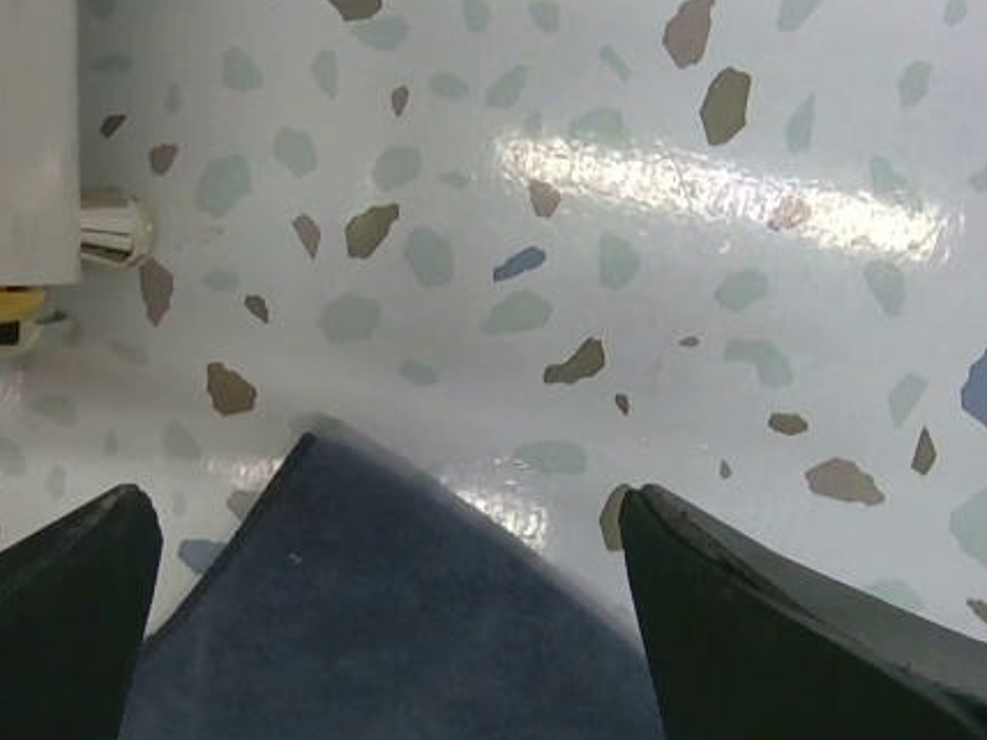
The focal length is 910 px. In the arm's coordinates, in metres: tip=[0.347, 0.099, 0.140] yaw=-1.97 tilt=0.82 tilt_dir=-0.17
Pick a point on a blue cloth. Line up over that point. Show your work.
Blue cloth: at (388, 738)
Where the gripper would land: (494, 421)
Offset right in the picture ≈ -0.032 m
Offset up in the picture ≈ -0.100 m
Picture right, in the arm's axes = (cos(yaw), sin(yaw)) = (cos(-1.97), sin(-1.97)) = (-0.389, -0.921)
Picture up, in the arm's axes = (-sin(yaw), cos(yaw)) = (0.921, -0.389)
Move = offset right × picture right + offset up × picture up = -0.032 × (-0.389, -0.921) + (-0.100) × (0.921, -0.389) = (-0.080, 0.068) m
Target = tip + move = (0.347, 0.099) + (-0.080, 0.068) = (0.267, 0.167) m
Length of the move = √((-0.080)² + 0.068²) = 0.105 m
Lined up already (within 0.02 m)? 0.105 ≥ 0.02, so no
